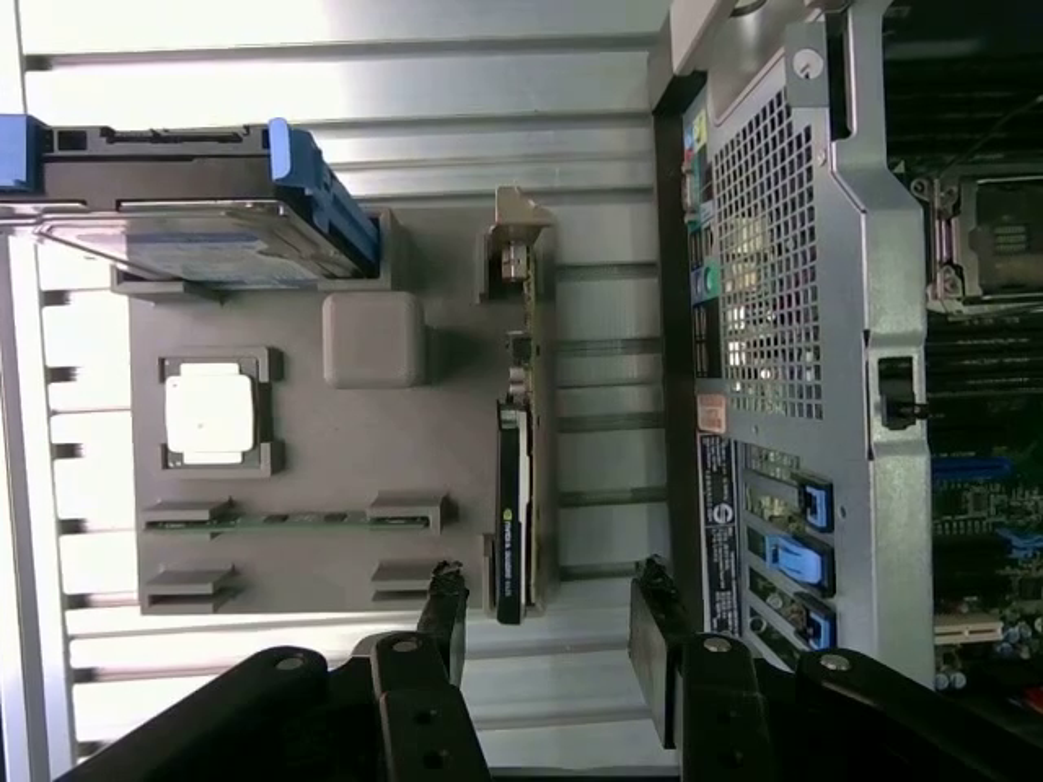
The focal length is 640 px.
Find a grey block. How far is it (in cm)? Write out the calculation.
Position in the image: (375, 341)
Opposite edges: (323, 340), (424, 340)
Size in the image = 424 - 323 = 101 px
Physical size ≈ 3.0 cm
Distance = focal length × physical size / size in the image = 640 × 3.0 / 101 = 19.0 cm
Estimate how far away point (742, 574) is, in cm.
32.2
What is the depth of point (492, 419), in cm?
33.5
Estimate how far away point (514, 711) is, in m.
0.344
